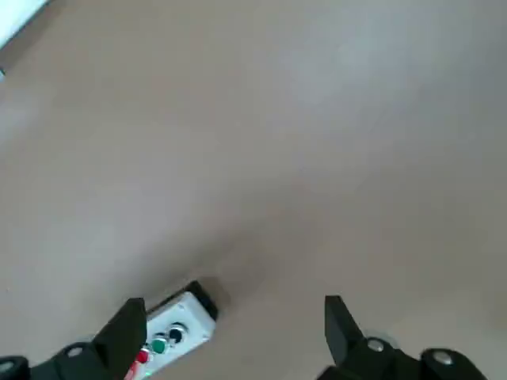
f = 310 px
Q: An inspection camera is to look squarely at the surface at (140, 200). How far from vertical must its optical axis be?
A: About 0 deg.
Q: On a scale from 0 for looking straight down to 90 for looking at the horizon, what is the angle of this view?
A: About 13 deg.
